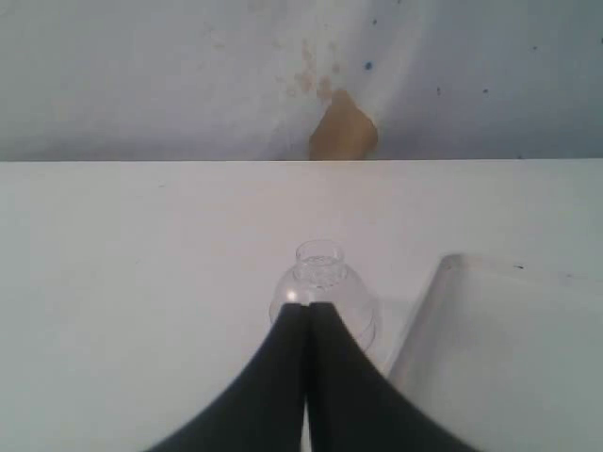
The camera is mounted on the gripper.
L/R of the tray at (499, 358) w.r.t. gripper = right
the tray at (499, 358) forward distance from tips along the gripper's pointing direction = 19.8 cm
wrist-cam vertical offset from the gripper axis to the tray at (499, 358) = 16.8 cm down
